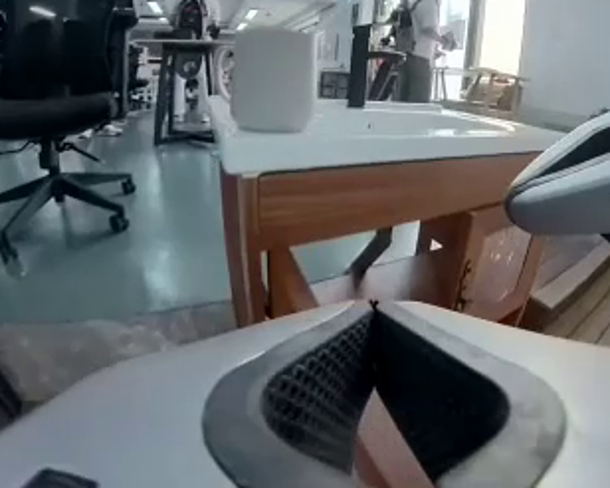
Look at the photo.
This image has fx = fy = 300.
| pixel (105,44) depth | 102 cm |
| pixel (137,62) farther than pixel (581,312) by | 370 cm |
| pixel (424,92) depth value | 228 cm |
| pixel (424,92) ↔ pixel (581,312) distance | 217 cm |
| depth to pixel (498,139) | 35 cm |
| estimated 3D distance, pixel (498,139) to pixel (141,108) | 570 cm |
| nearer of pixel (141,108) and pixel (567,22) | Pixel (567,22) |
